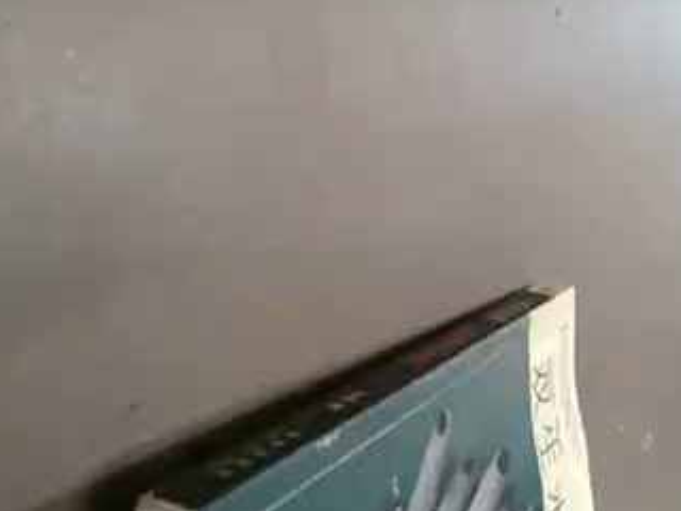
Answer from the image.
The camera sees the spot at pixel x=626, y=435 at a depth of 39.1cm.
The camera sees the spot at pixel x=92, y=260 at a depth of 15.8cm.
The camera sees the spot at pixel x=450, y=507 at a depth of 20.9cm.
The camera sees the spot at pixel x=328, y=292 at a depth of 21.3cm.
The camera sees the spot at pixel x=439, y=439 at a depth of 20.6cm.
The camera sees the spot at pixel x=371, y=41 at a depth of 23.2cm.
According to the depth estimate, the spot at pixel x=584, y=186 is 35.7cm from the camera.
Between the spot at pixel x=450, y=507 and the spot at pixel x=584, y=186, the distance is 19.2cm.
